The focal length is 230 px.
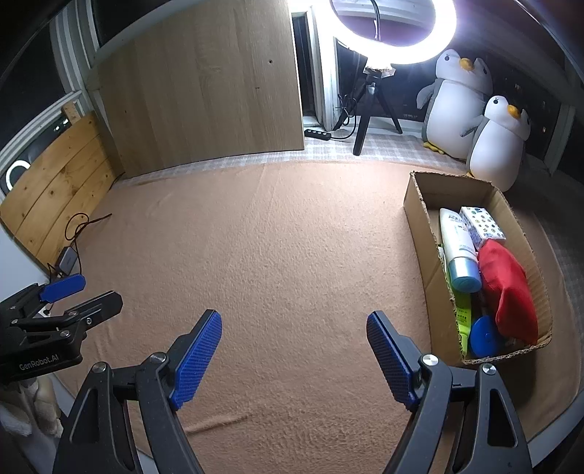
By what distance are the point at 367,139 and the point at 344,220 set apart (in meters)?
0.285

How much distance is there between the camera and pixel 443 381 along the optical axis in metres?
0.055

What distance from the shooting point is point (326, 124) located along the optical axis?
48.9 centimetres

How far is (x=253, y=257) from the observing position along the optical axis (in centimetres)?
29.9

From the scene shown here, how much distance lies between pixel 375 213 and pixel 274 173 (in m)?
0.205

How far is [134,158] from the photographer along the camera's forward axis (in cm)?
49.5

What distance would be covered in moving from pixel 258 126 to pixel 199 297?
1.205ft

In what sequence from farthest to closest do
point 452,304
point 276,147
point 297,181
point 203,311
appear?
point 276,147 > point 297,181 > point 203,311 > point 452,304

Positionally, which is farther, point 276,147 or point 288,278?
point 276,147

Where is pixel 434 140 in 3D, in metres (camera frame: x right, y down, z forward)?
(0.331, -0.265, 0.405)

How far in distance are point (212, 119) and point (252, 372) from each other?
49.4cm

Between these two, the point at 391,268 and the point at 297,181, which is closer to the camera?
the point at 391,268

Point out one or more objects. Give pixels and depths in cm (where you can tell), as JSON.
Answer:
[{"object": "green tube", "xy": [463, 317], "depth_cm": 18.6}, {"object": "box", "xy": [423, 219], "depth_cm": 23.2}, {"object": "red pouch", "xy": [507, 288]}, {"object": "white tube", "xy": [458, 244], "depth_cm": 21.9}, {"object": "patterned carton", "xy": [482, 224], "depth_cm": 23.2}]

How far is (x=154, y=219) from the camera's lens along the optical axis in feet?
1.267

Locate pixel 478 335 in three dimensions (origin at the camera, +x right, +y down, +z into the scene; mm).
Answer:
(203, 90, 172)

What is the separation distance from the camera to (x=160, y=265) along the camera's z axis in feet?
1.027

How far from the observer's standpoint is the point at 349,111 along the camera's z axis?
1.394 feet

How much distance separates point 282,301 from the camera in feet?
0.844
